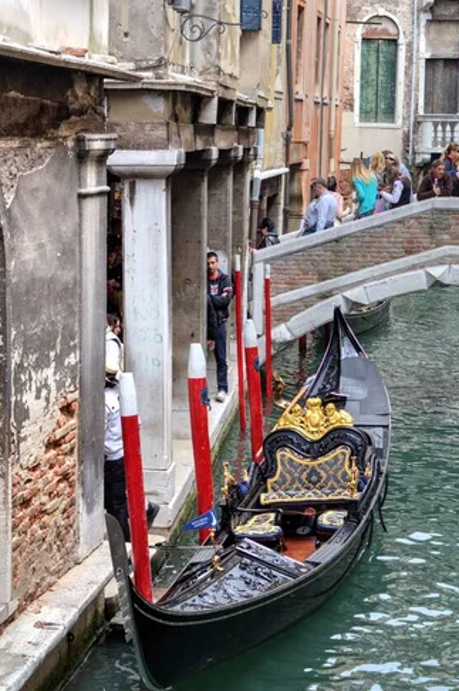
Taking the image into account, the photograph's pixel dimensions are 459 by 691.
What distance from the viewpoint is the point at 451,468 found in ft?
30.7

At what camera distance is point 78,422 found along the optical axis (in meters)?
6.07

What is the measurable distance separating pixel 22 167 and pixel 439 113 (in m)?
17.1

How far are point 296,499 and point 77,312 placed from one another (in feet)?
5.43

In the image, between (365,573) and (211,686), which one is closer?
(211,686)

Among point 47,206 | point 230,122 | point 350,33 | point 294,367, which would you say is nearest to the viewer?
point 47,206

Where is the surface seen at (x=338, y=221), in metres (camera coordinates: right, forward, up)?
(1.04, 14.61, 1.18)

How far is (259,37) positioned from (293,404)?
4.55m

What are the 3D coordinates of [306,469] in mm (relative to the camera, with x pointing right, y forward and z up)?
(371, 7424, -601)

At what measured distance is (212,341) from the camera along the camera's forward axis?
1077 centimetres

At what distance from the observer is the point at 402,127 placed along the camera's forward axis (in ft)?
71.1

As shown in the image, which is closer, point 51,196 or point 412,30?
point 51,196

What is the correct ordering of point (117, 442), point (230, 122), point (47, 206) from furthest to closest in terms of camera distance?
point (230, 122) > point (117, 442) > point (47, 206)

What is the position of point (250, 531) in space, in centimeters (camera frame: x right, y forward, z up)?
(9, 664, -80)

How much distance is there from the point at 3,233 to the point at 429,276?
6.94 m

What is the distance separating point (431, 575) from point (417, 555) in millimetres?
325

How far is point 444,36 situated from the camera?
850 inches

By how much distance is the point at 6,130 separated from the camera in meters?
5.15

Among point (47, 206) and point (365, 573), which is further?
point (365, 573)

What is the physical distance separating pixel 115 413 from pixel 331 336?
3.68 m

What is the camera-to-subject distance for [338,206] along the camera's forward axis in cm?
1300

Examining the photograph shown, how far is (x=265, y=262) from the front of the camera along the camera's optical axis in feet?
40.3

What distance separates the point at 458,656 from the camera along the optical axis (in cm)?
615
